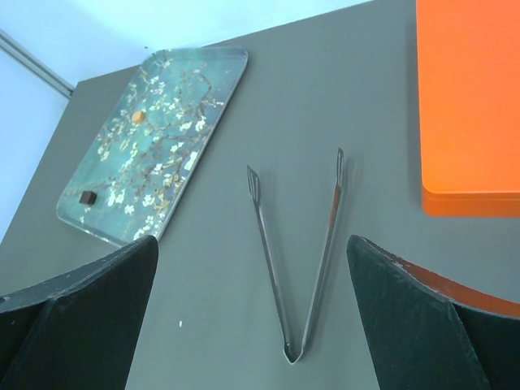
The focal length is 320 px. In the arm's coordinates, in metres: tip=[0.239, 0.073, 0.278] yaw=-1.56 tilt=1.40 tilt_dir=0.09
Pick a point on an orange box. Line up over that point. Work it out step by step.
Orange box: pixel (468, 40)
Where the gripper would land: (347, 319)
Gap right in the picture: about 0.196 m
Gap up in the picture: about 0.294 m
Picture right, in the arm's axes = (cos(yaw), sin(yaw)) = (cos(-1.56), sin(-1.56)) = (0.011, -1.000)
Picture up, in the arm's axes = (-sin(yaw), cos(yaw)) = (1.000, 0.011)
Move = gap right * picture right + gap up * picture up = 0.196 * (0.011, -1.000) + 0.294 * (1.000, 0.011) = (0.296, -0.193) m
New position = tip + move = (0.239, 0.073) + (0.296, -0.193) = (0.535, -0.120) m
Distance to move = sqrt(0.296^2 + (-0.193)^2) = 0.353 m
Lined up before moving (within 0.02 m)? 0.353 >= 0.02, so no
